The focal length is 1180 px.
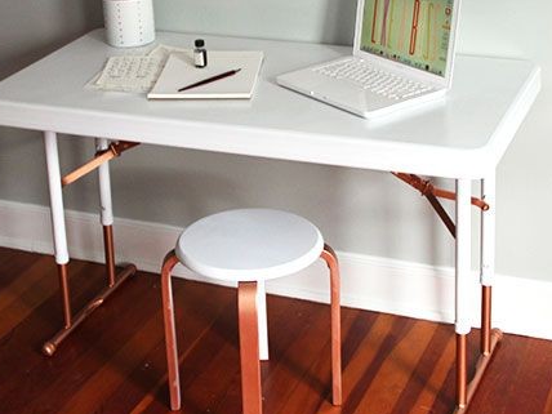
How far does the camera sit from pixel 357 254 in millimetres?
3145

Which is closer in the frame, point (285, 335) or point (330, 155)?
point (330, 155)

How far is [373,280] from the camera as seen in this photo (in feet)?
10.3

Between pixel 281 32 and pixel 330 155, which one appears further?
pixel 281 32

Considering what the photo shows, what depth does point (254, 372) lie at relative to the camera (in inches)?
99.3

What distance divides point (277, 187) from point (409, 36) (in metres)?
0.68

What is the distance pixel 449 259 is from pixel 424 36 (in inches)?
26.9

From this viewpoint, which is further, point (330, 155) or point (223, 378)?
point (223, 378)

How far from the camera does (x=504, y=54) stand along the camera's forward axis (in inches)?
110

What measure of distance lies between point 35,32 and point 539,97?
4.60ft

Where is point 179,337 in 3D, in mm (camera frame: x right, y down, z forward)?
(-250, 339, 3084)

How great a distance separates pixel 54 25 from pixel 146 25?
42 cm

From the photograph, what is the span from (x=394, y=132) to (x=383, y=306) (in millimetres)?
896

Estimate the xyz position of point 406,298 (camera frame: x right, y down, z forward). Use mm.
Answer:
(345, 241, 3129)

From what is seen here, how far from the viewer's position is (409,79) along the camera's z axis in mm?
2626

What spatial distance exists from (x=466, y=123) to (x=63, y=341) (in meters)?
1.27

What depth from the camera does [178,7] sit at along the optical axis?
121 inches

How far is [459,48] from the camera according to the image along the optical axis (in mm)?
2817

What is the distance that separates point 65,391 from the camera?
2869mm

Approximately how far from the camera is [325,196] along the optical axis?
3.12 m

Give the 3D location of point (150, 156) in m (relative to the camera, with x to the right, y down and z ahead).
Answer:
(-0.35, -0.14, 3.30)
